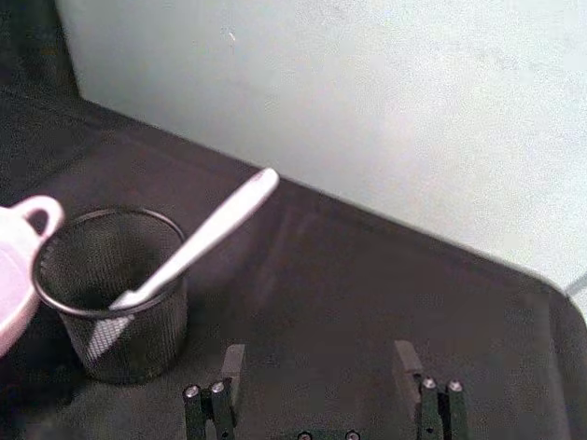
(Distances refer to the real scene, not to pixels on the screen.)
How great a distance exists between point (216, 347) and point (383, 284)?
0.179 meters

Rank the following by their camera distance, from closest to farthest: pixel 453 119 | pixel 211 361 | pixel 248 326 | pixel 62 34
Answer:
pixel 211 361
pixel 248 326
pixel 453 119
pixel 62 34

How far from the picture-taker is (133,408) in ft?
0.865

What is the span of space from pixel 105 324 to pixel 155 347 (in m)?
0.052

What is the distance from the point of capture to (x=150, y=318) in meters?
0.226

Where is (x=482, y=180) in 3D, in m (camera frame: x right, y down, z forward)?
(0.366, -0.077, 0.706)

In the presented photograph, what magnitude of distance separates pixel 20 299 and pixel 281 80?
590mm

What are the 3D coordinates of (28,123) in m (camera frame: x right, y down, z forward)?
(-0.336, -0.123, 0.462)

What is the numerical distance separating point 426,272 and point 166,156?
34.1 centimetres

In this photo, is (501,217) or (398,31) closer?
(398,31)

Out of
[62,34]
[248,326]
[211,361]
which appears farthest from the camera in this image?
[62,34]

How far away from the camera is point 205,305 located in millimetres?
335

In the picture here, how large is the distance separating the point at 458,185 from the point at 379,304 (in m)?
0.465

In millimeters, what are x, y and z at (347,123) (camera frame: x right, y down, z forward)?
(108, -193, 732)

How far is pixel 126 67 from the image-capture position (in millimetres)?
835

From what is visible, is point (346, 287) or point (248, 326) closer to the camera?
point (248, 326)

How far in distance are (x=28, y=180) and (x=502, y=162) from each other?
73.1cm

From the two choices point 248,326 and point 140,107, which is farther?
point 140,107

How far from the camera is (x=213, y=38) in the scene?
2.360 ft

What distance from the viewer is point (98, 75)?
2.871ft

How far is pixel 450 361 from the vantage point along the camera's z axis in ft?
1.092

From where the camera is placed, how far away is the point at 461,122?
653mm

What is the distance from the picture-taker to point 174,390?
27.8 cm
